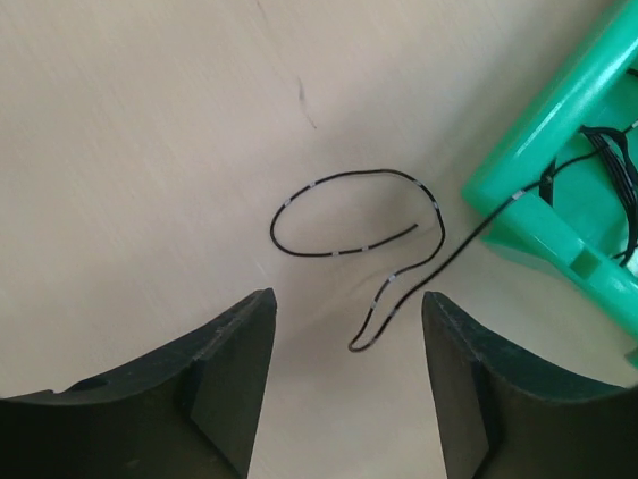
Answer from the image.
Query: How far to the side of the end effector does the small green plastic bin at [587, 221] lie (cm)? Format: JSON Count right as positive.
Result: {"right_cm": 10.2}
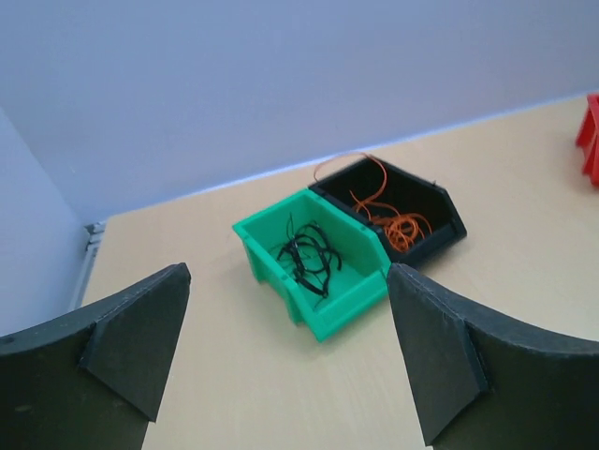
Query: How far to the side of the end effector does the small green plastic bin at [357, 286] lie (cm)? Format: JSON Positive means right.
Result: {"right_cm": 6.7}
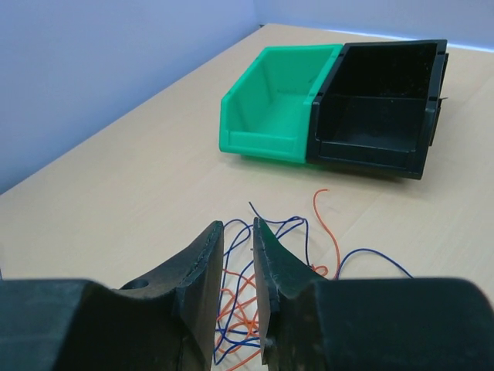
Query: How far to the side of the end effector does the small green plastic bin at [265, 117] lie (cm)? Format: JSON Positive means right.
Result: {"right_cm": 3.2}
